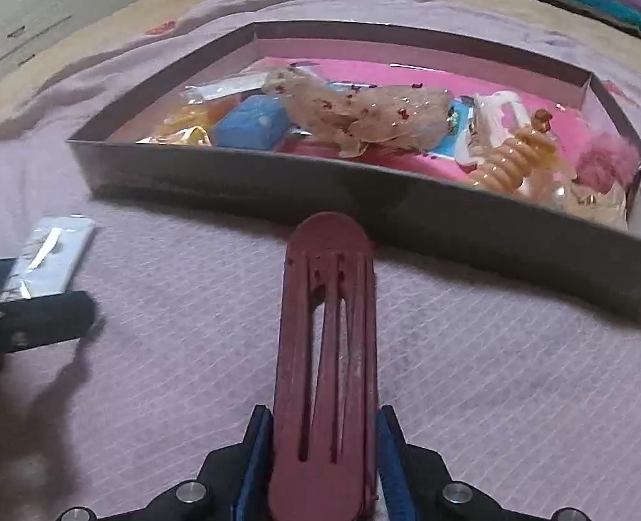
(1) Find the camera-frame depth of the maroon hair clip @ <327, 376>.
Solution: 11.2 cm
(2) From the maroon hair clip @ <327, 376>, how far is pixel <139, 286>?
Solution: 9.0 cm
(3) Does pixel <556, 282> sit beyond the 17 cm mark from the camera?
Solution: no
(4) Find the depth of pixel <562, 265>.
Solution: 12.4 cm
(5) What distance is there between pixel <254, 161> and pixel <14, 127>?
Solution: 38.9 cm
